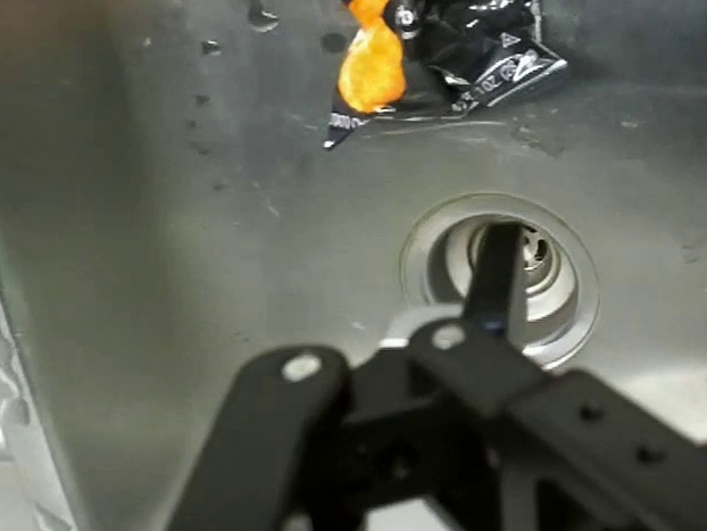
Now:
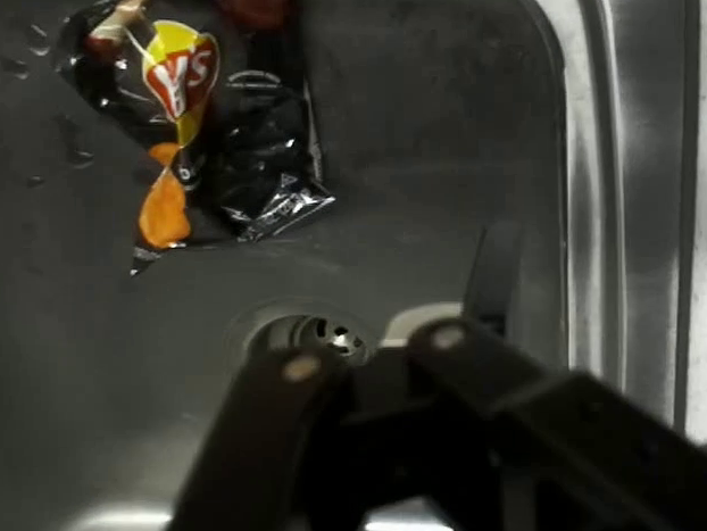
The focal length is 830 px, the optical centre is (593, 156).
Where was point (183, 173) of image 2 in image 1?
[404, 17]
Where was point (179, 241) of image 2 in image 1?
[387, 105]
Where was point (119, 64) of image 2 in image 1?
out of view
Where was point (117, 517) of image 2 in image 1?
hidden
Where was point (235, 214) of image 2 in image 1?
[449, 76]
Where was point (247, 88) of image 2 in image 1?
out of view
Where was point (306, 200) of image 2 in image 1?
[530, 64]
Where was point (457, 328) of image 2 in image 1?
on the gripper
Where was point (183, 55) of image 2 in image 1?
out of view
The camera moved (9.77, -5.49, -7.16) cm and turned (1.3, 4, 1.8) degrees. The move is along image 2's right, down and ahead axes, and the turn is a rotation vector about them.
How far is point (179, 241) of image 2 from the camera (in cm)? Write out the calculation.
In image 1: (387, 105)
Lens distortion: small
With the camera's turn undone = (387, 105) rotated by (-1.3, -4, -1.8) degrees = (323, 131)
Parallax in x = 323 − 179 = 144 px
Pixels from centre = 323 − 593 = -270 px
Depth = (focal length × move right − pixels from centre × move ahead) / parallax = (830 × 9.77 − (-270) × (-7.16)) / 144 = (8109.1 − 1933.2) / 144 = 6175.9 / 144 = 42.9 cm
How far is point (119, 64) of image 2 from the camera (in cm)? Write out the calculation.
In image 1: out of view, so can't triangulate
Depth ≈ 40.9 cm
